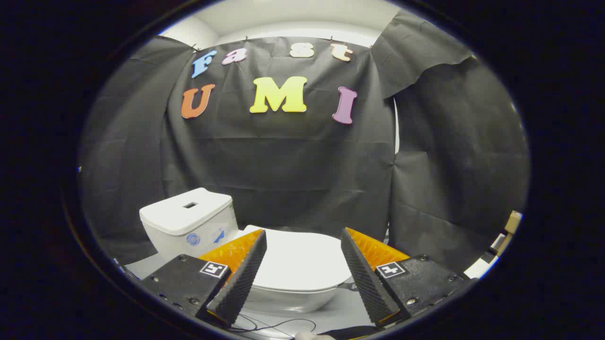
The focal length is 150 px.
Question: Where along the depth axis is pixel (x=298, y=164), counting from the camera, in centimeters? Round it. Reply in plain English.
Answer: Pixel (x=298, y=164) has a depth from the camera of 104 cm.

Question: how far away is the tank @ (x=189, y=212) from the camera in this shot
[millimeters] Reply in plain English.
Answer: The tank @ (x=189, y=212) has a depth from the camera of 355 mm.

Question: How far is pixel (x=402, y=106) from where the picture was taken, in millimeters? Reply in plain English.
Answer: Pixel (x=402, y=106) has a depth from the camera of 765 mm.

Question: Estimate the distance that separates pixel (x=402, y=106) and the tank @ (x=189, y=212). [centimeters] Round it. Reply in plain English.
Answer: Measured in 3D, the distance from pixel (x=402, y=106) to the tank @ (x=189, y=212) is 126 cm.

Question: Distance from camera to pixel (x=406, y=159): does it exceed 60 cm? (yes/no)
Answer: Yes.

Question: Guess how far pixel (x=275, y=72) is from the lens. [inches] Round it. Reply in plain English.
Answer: Along the camera's viewing axis, pixel (x=275, y=72) is 33 in out.

